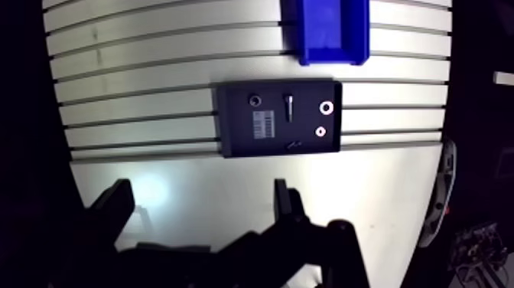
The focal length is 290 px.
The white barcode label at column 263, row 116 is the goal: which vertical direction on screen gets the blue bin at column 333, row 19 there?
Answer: Down.
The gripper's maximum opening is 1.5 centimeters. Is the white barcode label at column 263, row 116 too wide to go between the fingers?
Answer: Yes.
